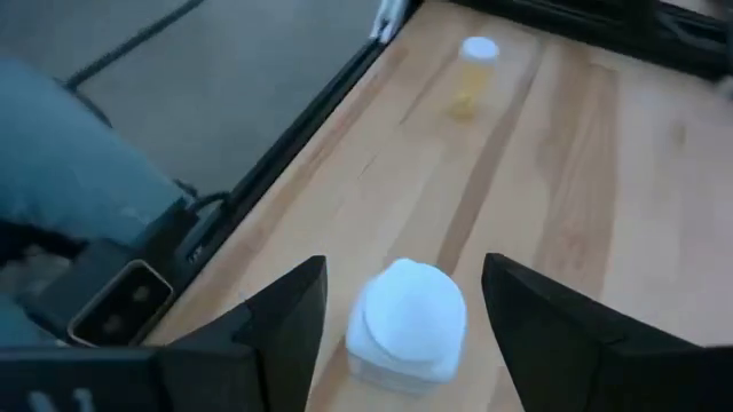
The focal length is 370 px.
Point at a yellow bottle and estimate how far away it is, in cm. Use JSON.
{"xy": [479, 50], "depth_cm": 27.1}
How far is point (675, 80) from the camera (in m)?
0.36
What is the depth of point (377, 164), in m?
0.29
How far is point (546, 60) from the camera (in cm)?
37.2
